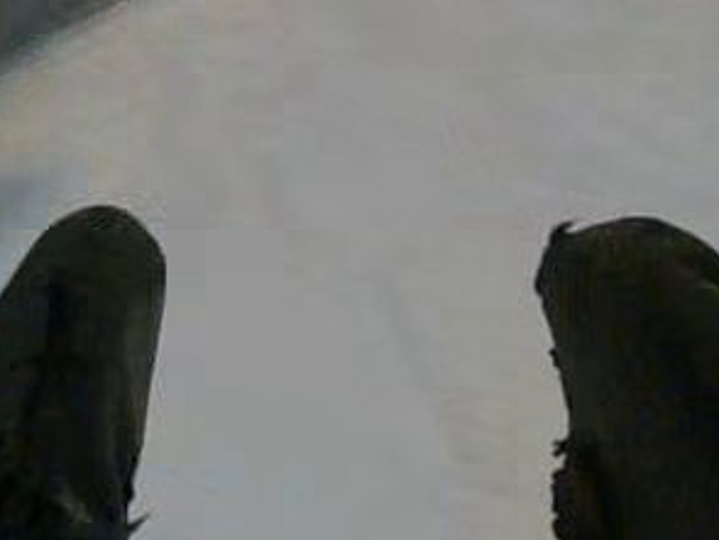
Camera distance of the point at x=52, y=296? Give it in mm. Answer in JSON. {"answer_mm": 80}
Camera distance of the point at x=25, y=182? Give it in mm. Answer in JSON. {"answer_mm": 383}
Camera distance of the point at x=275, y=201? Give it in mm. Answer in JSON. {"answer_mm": 365}
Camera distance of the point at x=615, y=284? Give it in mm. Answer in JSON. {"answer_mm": 88}
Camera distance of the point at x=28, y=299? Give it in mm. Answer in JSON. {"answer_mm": 79}
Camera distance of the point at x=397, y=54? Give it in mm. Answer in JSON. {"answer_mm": 426}
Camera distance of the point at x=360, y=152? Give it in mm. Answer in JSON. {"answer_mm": 381}
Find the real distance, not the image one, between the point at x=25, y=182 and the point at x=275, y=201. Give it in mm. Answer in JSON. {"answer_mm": 103}
